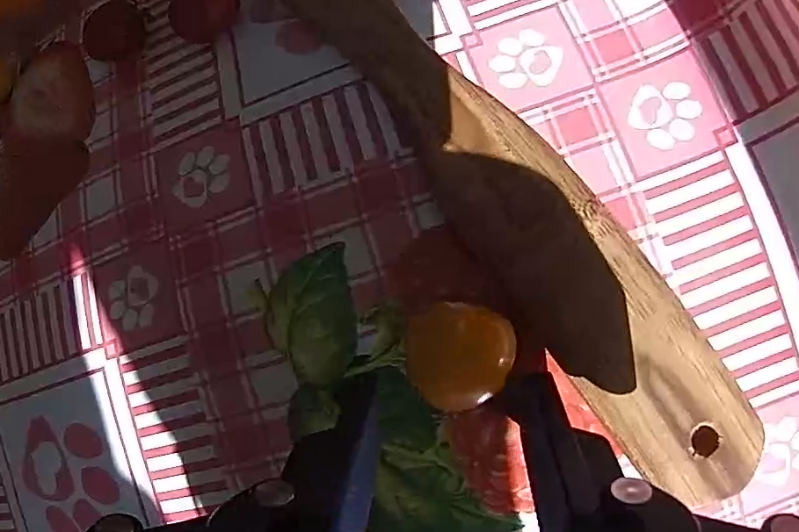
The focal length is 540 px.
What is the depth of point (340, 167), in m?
0.139
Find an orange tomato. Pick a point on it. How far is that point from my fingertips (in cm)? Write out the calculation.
Where the fingertips would meet: pixel (453, 404), depth ≈ 12.9 cm
Orange tomato: pixel (460, 351), depth ≈ 11.4 cm
Forward = object depth − fingertip depth = 11.4 − 12.9 = -1.5 cm
Right of the fingertips ≈ 0.1 cm
Down from the fingertips ≈ -1.6 cm
Total distance = √(forward² + right² + down²) = √((-1.5)² + 0.1² + (-1.6)²) = 2.2 cm
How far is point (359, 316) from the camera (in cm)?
13.2
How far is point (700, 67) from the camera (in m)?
0.124
